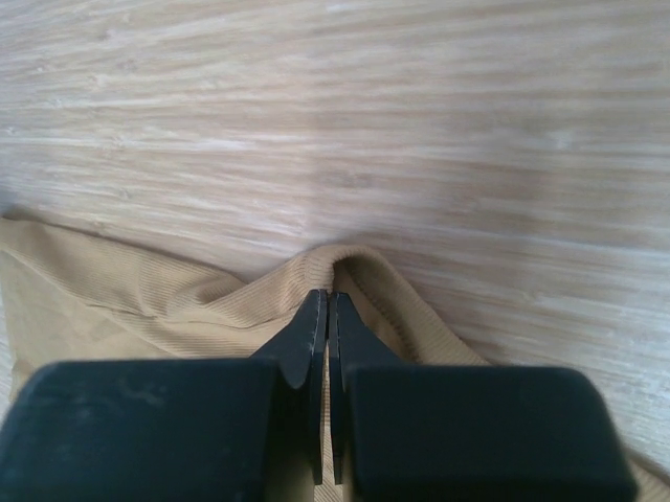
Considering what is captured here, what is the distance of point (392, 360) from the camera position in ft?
0.273

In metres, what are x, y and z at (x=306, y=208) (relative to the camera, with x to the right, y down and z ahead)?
(-0.013, -0.018, 0.172)

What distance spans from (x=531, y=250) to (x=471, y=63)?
0.208ft

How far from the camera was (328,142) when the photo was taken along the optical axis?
16.2 cm

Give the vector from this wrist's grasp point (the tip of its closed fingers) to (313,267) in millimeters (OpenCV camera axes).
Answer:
(-6, -11, 10)

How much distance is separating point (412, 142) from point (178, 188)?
0.412 feet

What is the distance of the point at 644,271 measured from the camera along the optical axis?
0.386 ft

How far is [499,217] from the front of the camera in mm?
135

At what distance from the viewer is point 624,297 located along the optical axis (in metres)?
0.121

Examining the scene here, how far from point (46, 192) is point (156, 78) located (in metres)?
0.135

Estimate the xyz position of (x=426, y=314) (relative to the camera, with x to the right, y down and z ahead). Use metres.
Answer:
(0.032, 0.023, 0.148)

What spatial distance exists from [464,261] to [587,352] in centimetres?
4.7

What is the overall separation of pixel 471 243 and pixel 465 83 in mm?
53

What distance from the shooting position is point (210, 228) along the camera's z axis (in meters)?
0.202

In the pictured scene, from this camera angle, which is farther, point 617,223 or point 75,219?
point 75,219

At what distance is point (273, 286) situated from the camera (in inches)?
6.77

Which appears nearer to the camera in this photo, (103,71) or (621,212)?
(621,212)

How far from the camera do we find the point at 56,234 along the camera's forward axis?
0.876ft

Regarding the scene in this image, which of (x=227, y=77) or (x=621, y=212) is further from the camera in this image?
(x=227, y=77)

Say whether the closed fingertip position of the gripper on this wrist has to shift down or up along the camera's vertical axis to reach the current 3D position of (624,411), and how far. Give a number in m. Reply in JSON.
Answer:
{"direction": "down", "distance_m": 0.032}

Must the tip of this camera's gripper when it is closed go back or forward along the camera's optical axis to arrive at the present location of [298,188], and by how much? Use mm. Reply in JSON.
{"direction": "forward", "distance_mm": 23}

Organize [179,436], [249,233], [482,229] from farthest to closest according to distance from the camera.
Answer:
1. [249,233]
2. [482,229]
3. [179,436]

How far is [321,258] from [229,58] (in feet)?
0.325

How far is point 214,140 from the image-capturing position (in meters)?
0.192

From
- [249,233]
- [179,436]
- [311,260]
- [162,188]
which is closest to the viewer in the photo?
[179,436]

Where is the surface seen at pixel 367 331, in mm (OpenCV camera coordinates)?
(8, 20, 101)

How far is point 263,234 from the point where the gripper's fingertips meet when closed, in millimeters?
54
